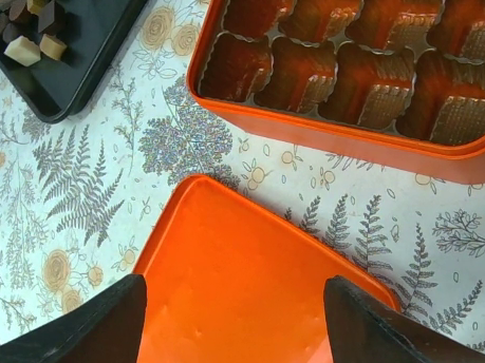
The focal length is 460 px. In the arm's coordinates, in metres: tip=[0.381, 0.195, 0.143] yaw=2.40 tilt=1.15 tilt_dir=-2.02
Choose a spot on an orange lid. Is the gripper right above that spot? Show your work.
Orange lid: pixel (248, 340)
Where the gripper would land: (368, 298)
Offset right in the picture ≈ -0.080 m
Offset up in the picture ≈ -0.026 m
Picture right, in the arm's axes = (cos(yaw), sin(yaw)) = (cos(2.40), sin(2.40)) = (-0.737, 0.675)
Picture up, in the arm's axes = (-sin(yaw), cos(yaw)) = (-0.675, -0.737)
Move = offset right * picture right + offset up * picture up = -0.080 * (-0.737, 0.675) + (-0.026) * (-0.675, -0.737) = (0.077, -0.035) m
Goal = tip + move = (0.381, 0.195) + (0.077, -0.035) = (0.458, 0.160) m
Distance to move = sqrt(0.077^2 + (-0.035)^2) = 0.085 m
Lined up (within 0.02 m)? 0.085 >= 0.02, so no
